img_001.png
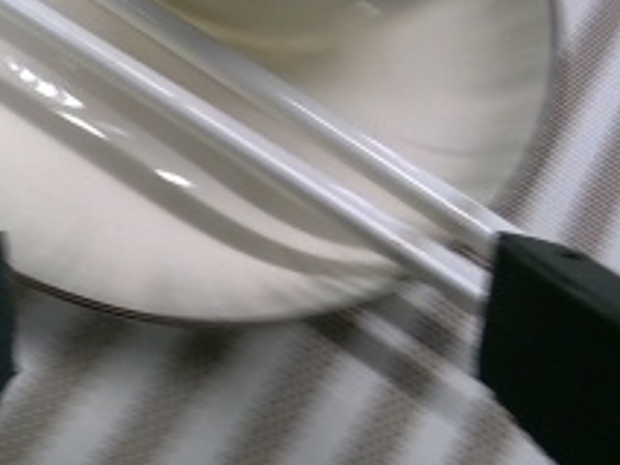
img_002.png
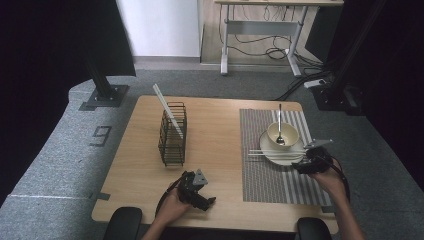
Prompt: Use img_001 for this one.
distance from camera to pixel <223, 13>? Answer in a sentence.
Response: From the lens, pixel <223, 13> is about 5 inches away.

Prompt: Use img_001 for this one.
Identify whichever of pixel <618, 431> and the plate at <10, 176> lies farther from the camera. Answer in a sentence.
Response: Checking pixel <618, 431> against the plate at <10, 176>, the farther from the camera turns out to be the plate at <10, 176>.

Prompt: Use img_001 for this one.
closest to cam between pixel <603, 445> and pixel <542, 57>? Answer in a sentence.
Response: Depth-wise, of pixel <603, 445> and pixel <542, 57>, the nearer is pixel <603, 445>.

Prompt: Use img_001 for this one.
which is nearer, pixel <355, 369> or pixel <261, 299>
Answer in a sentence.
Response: The nearer to the camera, of pixel <355, 369> and pixel <261, 299>, is pixel <261, 299>.

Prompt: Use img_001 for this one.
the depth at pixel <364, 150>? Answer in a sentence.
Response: From the lens, pixel <364, 150> is about 7 inches away.

